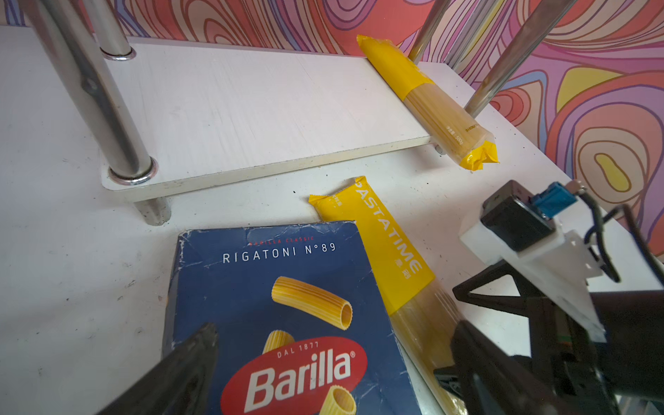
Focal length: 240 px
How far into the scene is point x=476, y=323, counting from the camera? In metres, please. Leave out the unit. 0.277
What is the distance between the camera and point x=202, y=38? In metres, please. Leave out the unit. 0.449
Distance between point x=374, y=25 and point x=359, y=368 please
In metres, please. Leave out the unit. 0.687
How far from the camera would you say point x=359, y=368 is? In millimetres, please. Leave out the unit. 155
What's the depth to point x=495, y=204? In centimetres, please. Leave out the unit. 15.0
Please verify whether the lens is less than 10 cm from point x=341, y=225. no
